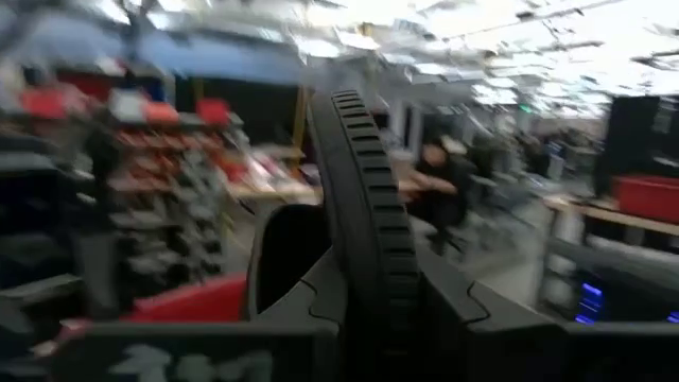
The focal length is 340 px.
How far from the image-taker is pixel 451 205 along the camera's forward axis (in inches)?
125.87

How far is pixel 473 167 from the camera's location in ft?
10.959

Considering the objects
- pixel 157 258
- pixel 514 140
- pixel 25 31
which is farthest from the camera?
pixel 514 140

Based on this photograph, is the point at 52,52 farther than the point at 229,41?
No

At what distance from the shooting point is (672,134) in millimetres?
2792

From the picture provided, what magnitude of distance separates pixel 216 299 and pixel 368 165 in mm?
471

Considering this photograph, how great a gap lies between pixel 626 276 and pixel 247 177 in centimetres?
253.1

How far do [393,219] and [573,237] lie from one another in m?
2.869

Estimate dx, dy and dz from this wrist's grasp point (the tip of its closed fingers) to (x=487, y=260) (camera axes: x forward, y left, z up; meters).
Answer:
(3.351, -1.477, -0.668)

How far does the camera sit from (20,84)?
3.299 meters

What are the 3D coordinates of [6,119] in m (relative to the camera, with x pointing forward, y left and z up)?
(1.989, 1.966, 0.433)

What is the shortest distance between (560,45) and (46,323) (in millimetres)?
5257

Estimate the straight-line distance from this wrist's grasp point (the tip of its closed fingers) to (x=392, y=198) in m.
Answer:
0.032

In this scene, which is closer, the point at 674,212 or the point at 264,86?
the point at 674,212

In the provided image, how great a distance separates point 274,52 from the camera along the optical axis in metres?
4.593

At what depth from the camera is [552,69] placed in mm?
4292

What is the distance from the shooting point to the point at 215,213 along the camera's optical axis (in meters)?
2.228

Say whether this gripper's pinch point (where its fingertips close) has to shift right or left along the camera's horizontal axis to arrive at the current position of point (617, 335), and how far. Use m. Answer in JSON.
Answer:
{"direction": "right", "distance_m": 0.017}

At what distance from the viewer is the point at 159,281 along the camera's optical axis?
277mm

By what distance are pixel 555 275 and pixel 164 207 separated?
108.40 inches

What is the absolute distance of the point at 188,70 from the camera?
4134mm

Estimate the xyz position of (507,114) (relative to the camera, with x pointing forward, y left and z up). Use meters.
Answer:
(4.689, -2.298, 1.089)

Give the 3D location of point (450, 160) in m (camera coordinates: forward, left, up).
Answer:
(3.274, -1.047, 0.309)

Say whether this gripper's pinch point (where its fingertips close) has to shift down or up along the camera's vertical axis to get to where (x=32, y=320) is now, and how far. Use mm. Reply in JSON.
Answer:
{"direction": "down", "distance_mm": 60}

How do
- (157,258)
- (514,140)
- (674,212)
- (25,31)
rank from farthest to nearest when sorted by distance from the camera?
(514,140), (25,31), (674,212), (157,258)

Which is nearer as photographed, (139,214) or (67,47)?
(139,214)

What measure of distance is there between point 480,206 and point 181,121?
306.7cm
